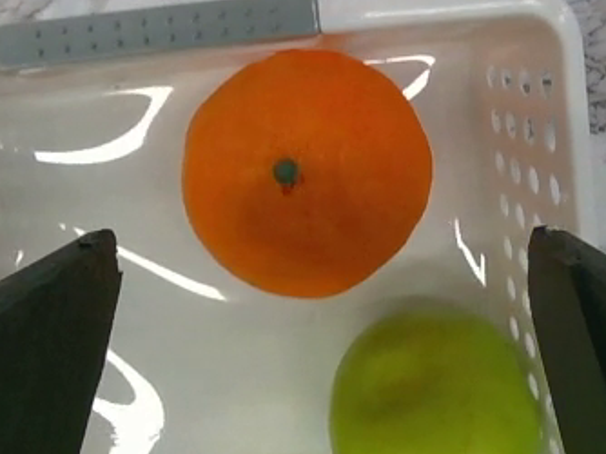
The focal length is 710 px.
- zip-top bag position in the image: Not visible.
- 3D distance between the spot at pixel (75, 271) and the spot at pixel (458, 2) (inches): 4.2
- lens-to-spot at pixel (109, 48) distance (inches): 6.8
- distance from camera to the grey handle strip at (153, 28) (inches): 6.7
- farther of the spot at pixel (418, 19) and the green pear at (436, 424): green pear at (436, 424)
